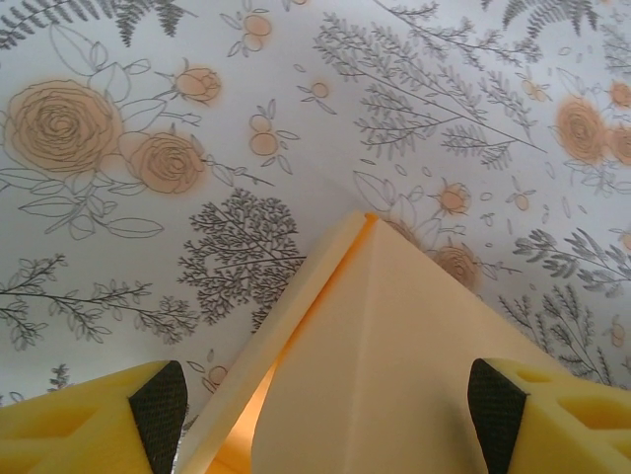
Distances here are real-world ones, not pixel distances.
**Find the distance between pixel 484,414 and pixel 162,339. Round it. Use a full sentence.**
Pixel 484,414 and pixel 162,339 sit about 5 inches from each other.

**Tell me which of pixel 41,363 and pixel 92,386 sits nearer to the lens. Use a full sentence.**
Weighing pixel 41,363 against pixel 92,386 for camera distance, the nearer is pixel 92,386.

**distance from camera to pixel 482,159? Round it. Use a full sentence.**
Pixel 482,159 appears at a camera distance of 9 inches.

